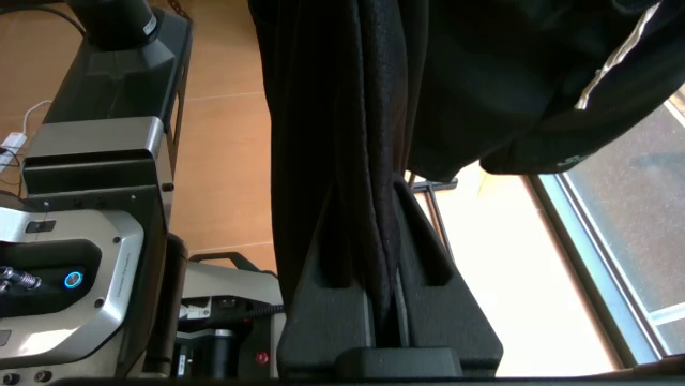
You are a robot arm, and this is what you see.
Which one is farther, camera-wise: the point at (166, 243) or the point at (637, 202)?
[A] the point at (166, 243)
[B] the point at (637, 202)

[B] the point at (637, 202)

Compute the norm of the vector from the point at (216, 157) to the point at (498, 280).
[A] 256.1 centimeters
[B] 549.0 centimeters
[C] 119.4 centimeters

[C] 119.4 centimeters

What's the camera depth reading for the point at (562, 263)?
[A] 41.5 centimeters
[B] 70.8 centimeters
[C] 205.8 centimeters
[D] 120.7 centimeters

[D] 120.7 centimeters

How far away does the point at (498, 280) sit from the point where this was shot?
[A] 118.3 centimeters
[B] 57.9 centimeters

[A] 118.3 centimeters

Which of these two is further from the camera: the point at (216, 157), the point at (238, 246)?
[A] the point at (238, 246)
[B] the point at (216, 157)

[B] the point at (216, 157)

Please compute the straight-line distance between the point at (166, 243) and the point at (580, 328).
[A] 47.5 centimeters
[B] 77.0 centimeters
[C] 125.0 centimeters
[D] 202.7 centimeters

[C] 125.0 centimeters

